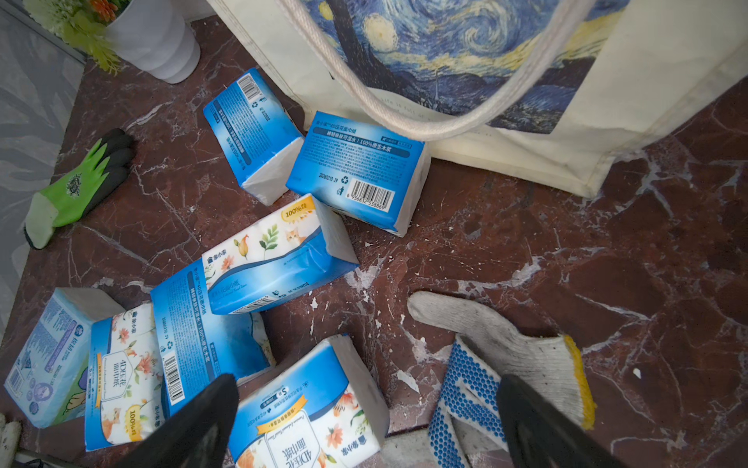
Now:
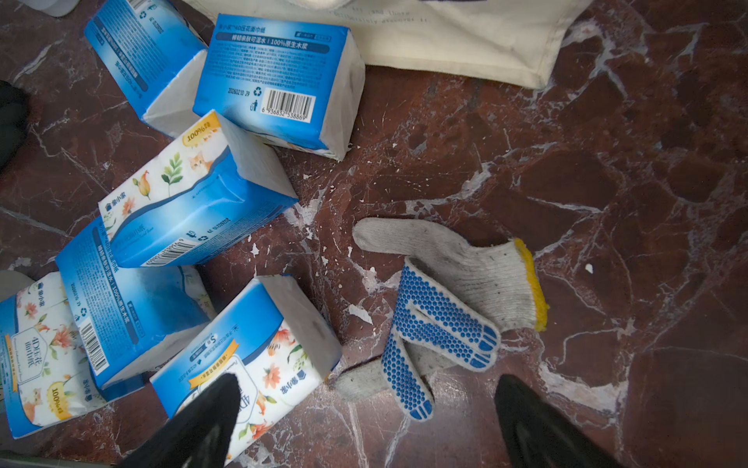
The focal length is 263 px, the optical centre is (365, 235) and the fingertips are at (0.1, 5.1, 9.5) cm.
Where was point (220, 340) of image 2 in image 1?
[291, 394]
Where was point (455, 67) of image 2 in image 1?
[511, 170]
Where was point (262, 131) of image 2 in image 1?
[341, 208]
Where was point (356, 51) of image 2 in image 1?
[428, 152]
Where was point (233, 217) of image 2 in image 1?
[312, 282]
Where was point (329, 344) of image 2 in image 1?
[381, 408]
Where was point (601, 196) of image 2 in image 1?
[648, 304]
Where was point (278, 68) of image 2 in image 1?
[365, 164]
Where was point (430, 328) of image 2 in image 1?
[478, 408]
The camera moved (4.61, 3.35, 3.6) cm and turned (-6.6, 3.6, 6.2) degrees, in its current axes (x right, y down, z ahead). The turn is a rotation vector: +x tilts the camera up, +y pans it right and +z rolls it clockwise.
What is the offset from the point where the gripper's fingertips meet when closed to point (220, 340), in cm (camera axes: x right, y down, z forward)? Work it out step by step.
In image 1: (291, 394)
Lens distortion: small
With the camera's turn undone = (291, 394) rotated by (6.6, -3.6, -6.2) degrees = (293, 365)
Parallax in x = 293 - 220 = 73 px
Pixels from centre = 293 - 365 = -72 px
Depth = (focal length * move right - pixels from centre * move ahead) / parallax = (263 * 4.61 - (-72) * 3.6) / 73 = (1212.43 - (-259.2)) / 73 = 1471.63 / 73 = 20.2 cm
Right of the camera ≈ -11.2 cm
Down from the camera ≈ 7.5 cm
Offset = (right, down, depth) - fingertips = (-11.2, 7.5, 20.2) - (0.1, 5.1, 9.5) = (-11.3, 2.4, 10.7) cm
Would closing now pinch that exact spot? no
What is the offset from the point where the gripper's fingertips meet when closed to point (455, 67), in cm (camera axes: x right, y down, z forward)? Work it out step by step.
In image 1: (511, 170)
Lens distortion: small, but non-square pixels can throw off triangulation
Depth by eye ≈ 24.6 cm
Right of the camera ≈ 8.4 cm
Down from the camera ≈ -14.7 cm
Offset = (right, down, depth) - fingertips = (8.4, -14.7, 24.6) - (0.1, 5.1, 9.5) = (8.3, -19.8, 15.1) cm
Would closing now pinch that exact spot? no
